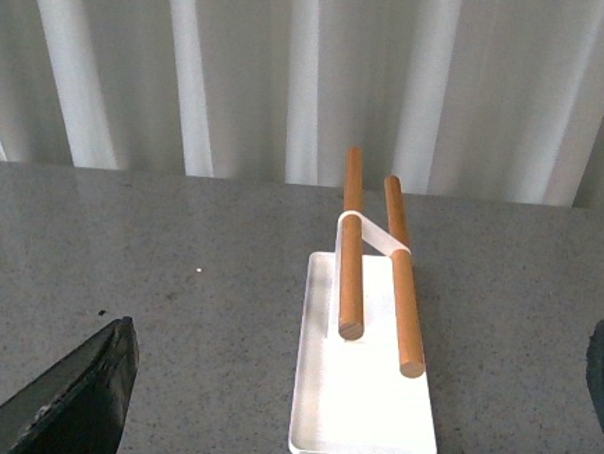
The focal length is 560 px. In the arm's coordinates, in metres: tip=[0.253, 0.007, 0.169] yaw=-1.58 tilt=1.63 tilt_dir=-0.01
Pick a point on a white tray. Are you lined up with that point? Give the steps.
White tray: pixel (362, 400)
Where the gripper would land if it went straight down: below the picture
Error right in the picture ~ 0.044 m
Error up in the picture ~ 0.250 m
Picture right, in the arm's axes = (cos(yaw), sin(yaw)) = (cos(-1.58), sin(-1.58)) = (-0.009, -1.000)
Picture up, in the arm's axes = (-sin(yaw), cos(yaw)) = (1.000, -0.009)
Move = error right * picture right + error up * picture up = 0.044 * (-0.009, -1.000) + 0.250 * (1.000, -0.009) = (0.250, -0.046) m
Goal = tip + move = (0.253, 0.007) + (0.250, -0.046) = (0.503, -0.039) m
Distance to move = sqrt(0.250**2 + (-0.046)**2) = 0.254 m
Lined up (within 0.02 m)? 0.254 >= 0.02, so no
